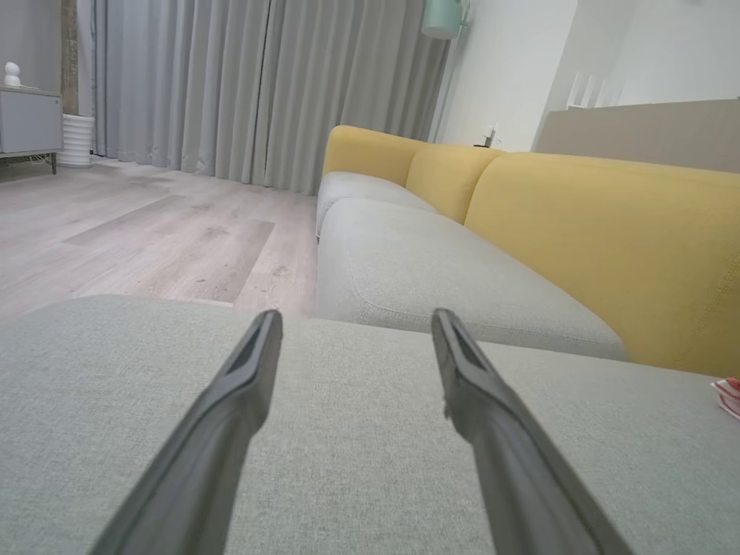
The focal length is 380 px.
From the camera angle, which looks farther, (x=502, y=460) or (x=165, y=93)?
(x=165, y=93)

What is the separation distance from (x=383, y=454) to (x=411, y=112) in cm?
367.9

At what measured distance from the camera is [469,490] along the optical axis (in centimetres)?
23.3

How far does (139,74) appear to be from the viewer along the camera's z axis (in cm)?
307.8

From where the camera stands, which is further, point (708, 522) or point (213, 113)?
point (213, 113)

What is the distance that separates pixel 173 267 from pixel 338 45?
273.8 centimetres

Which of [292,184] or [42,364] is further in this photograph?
[292,184]

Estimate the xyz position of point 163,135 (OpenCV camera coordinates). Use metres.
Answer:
(-1.818, -1.256, 3.262)

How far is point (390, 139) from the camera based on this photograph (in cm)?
274.8

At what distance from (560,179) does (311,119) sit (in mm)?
2786

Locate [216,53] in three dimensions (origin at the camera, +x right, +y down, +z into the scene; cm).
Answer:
(-128.0, -187.4, 312.6)

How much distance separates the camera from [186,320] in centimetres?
37.9

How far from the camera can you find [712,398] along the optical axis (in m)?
0.448

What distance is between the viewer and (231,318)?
1.329 feet

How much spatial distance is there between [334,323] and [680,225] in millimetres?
693

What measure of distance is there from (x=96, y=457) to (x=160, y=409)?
0.048m

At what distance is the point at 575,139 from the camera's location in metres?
1.547

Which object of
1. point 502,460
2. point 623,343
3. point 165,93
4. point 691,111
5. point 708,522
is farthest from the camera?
point 165,93

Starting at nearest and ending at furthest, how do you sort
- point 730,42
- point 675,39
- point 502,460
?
point 502,460 < point 730,42 < point 675,39

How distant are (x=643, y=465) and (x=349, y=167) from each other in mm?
2692

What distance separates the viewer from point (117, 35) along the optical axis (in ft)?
9.710

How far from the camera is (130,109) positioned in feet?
10.345

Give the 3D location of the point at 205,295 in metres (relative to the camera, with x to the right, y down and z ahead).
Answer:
(-0.541, 0.059, 1.211)
